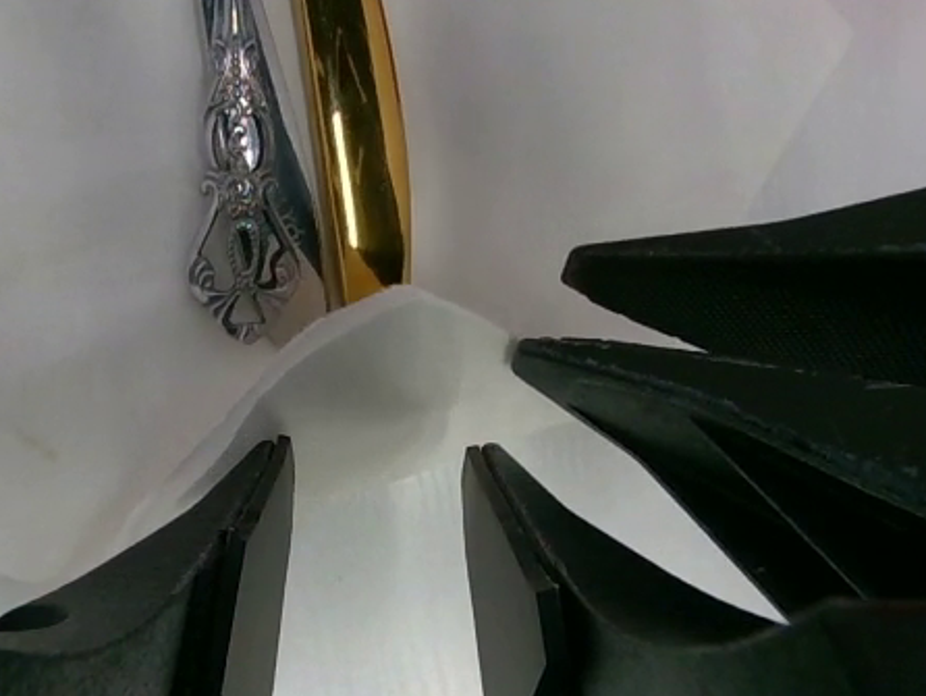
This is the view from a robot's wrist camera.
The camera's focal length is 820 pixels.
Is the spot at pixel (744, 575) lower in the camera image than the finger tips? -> yes
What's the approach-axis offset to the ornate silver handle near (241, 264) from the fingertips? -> roughly 3 centimeters
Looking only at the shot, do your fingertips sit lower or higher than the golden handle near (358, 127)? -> lower
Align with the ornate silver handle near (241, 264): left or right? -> left
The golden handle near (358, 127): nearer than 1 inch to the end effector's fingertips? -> no
